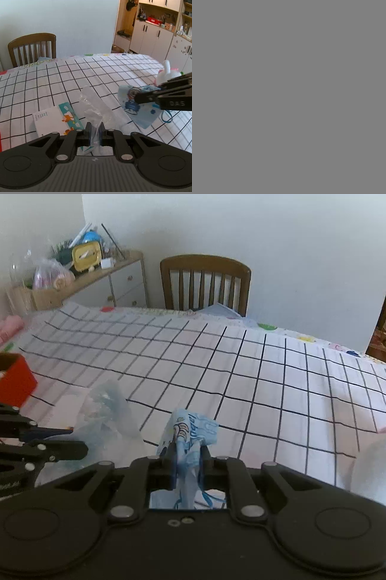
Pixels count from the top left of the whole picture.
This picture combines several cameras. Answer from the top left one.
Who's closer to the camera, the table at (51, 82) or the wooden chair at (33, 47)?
The table
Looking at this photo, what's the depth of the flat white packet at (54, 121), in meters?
Approximately 0.189m
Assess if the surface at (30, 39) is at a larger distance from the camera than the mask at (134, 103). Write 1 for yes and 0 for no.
1
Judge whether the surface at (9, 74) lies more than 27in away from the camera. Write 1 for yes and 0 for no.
0
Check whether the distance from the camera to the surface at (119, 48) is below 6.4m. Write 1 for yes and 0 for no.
1
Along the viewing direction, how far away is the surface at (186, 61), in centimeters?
Approximately 135.9cm
